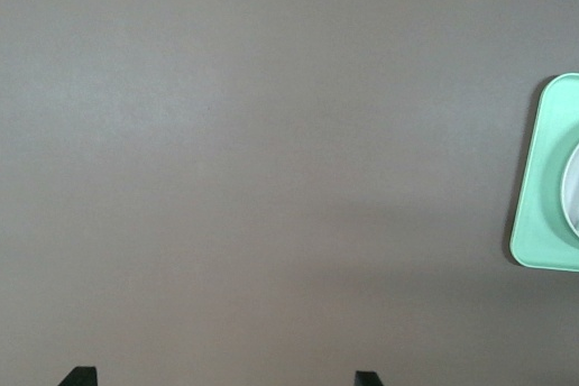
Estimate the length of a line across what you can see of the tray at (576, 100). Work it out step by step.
True size ≈ 26.8 cm
Opposite edges: (559, 75), (559, 269)
Apparent size = 269 - 75 = 194 px
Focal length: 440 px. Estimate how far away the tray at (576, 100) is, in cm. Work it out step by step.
Distance from the camera = focal length * true size / apparent size = 440 * 26.8 / 194 = 60.8 cm
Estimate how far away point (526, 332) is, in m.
0.643
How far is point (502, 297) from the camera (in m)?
0.634
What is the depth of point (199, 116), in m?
0.594
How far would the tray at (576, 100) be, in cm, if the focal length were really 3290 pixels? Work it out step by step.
Distance from the camera = focal length * true size / apparent size = 3290 * 26.8 / 194 = 454.5 cm
